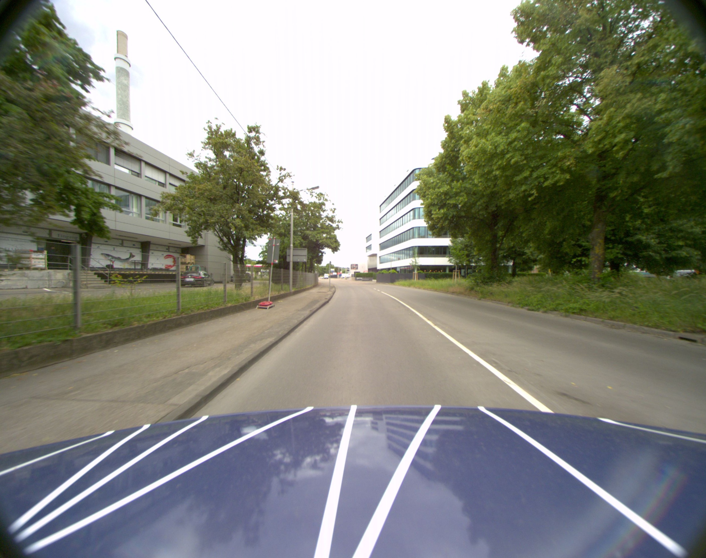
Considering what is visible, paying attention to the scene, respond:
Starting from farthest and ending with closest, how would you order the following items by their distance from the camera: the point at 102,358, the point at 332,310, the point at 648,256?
the point at 648,256, the point at 332,310, the point at 102,358

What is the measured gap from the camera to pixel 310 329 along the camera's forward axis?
339 inches

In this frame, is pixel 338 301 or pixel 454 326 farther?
pixel 338 301

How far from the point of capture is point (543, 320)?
9.86 m

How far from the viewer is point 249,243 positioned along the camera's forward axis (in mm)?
14431

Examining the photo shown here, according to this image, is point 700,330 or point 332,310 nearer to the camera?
point 700,330

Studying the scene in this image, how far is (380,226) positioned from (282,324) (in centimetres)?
6537

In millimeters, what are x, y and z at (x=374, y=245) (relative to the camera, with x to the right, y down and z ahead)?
(6361, -11588, 78407)

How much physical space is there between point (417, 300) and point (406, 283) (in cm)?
1758

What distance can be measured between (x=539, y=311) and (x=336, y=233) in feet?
90.8

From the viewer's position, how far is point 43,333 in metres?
4.57

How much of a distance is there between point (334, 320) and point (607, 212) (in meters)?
12.2

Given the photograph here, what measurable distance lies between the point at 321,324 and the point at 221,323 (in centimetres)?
349

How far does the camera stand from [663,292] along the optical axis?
9.39 m

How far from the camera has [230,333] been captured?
7197 millimetres

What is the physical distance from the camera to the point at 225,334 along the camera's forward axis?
7205 mm

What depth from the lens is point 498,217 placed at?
57.6ft

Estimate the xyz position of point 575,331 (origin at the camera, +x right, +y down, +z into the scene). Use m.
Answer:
(7.10, 1.58, 7.98)

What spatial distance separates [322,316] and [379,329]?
371cm

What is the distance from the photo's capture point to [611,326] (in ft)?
25.9

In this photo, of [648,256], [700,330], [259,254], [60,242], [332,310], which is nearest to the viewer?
[700,330]

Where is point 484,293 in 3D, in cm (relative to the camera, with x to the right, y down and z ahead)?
(850, 73, 1614)

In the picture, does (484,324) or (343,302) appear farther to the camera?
(343,302)
